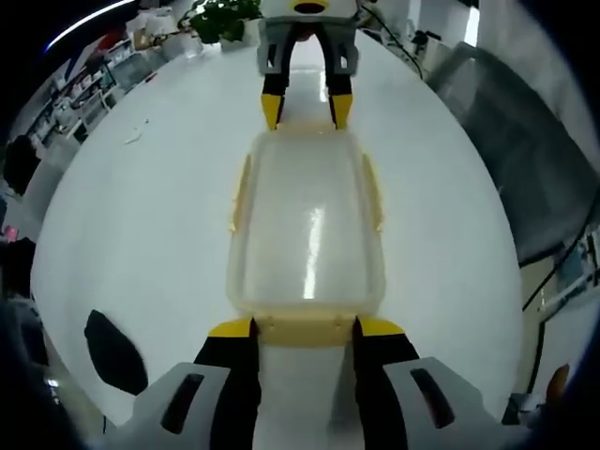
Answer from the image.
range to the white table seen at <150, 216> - 0.16 metres.
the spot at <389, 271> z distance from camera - 0.14 metres.
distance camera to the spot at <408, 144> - 0.20 metres.
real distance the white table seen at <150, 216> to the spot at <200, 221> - 0.07 metres.
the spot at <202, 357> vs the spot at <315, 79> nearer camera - The spot at <202, 357>.
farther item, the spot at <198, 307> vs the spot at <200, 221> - The spot at <200, 221>.
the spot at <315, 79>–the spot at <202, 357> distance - 0.39 metres.
